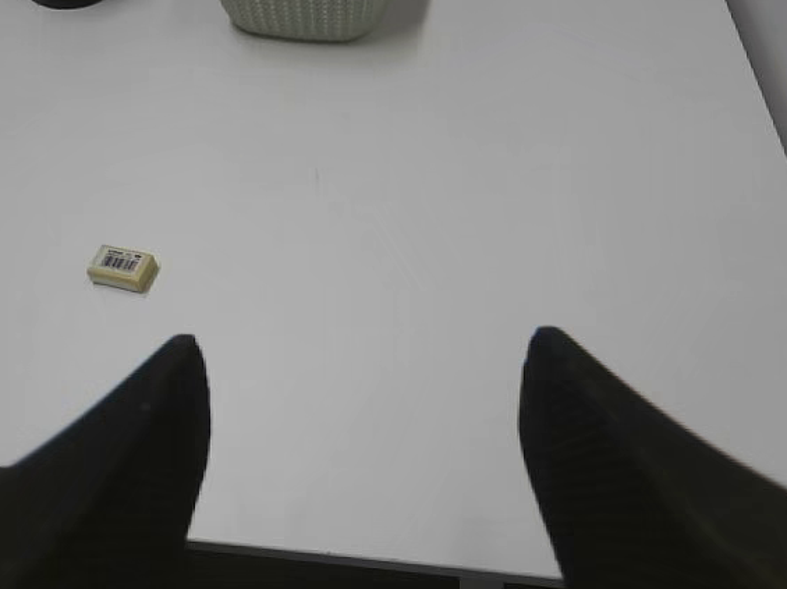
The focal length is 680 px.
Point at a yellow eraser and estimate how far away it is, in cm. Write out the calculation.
Location: (117, 268)
Opposite edges: (92, 262), (155, 274)
Apparent size = √((155 − 92)² + (274 − 262)²) = 64 px
Actual size ≈ 3.5 cm
Distance from the camera = focal length × actual size ÷ apparent size = 680 × 3.5 ÷ 64 = 37.2 cm
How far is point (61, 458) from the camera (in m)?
0.080
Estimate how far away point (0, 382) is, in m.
0.357
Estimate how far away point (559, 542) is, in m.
0.105
